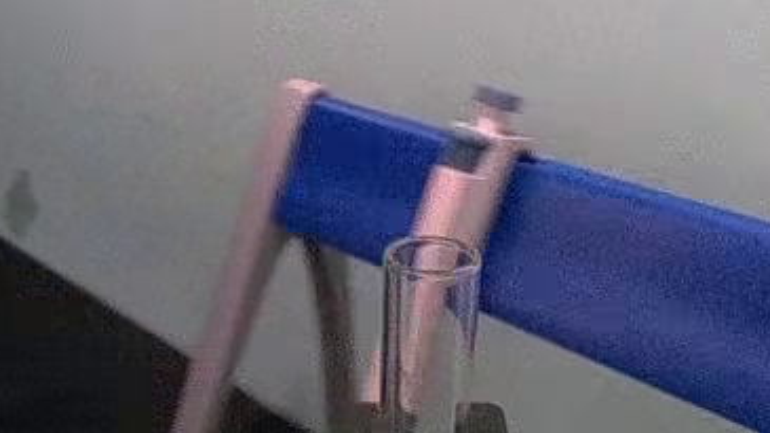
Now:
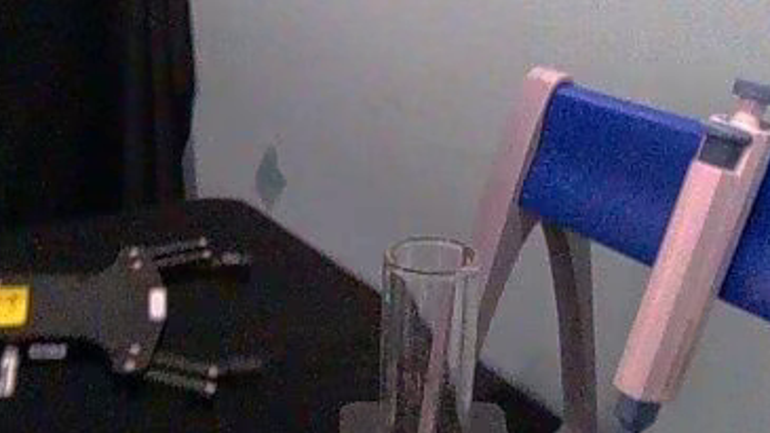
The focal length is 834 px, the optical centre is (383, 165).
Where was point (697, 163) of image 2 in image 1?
[443, 169]
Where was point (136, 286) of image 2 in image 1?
out of view
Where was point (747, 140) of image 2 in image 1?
[491, 144]
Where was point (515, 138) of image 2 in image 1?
[270, 149]
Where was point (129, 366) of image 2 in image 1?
out of view
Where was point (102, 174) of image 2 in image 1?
out of view
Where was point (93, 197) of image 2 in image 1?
out of view
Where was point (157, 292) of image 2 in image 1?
out of view
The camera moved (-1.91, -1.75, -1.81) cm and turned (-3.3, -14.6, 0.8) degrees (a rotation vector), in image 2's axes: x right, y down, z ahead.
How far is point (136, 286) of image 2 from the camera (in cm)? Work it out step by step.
Same point in image 1: out of view, so can't triangulate
Depth by eye ≈ 46.3 cm
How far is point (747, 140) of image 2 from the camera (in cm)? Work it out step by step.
Same point in image 1: (491, 144)
Lens distortion: small
Corrected for the turn = (491, 144) rotated by (3.3, 14.6, -0.8) degrees = (720, 89)
Shift in y = 89 - 140 = -51 px
Pixels from centre = 89 - 165 = -76 px
Depth = (focal length * move down - pixels from centre * move ahead) / shift = (834 * (-1.75) - (-76) * (-1.81)) / (-51) = (-1459.5 - 137.56) / (-51) = -1597.06 / (-51) = 31.3 cm
